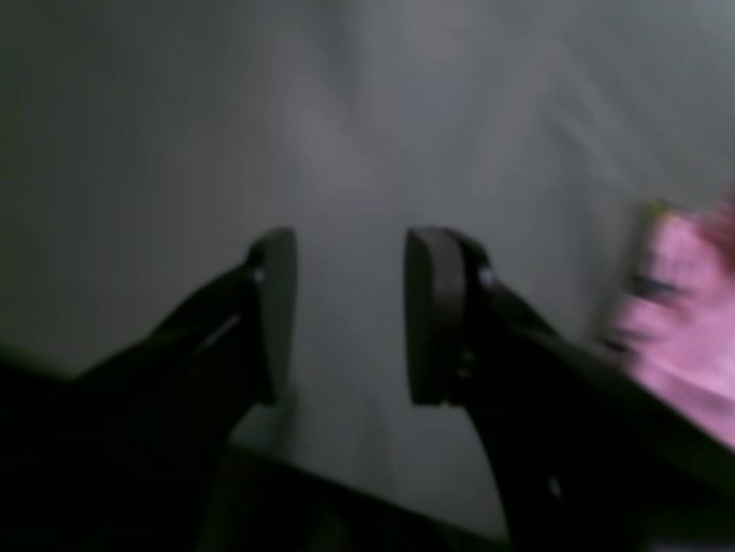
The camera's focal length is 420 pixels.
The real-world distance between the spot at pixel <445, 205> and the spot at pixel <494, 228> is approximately 30 millimeters.
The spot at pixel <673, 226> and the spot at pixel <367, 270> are 182 millimeters apart.
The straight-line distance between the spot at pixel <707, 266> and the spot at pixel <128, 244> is 300 millimeters.
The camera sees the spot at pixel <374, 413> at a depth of 190 millimeters.
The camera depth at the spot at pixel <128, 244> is 161 millimeters.
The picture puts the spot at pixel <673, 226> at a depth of 239 millimeters.
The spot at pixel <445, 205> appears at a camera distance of 204 millimeters.
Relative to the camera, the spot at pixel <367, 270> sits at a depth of 191 millimeters.
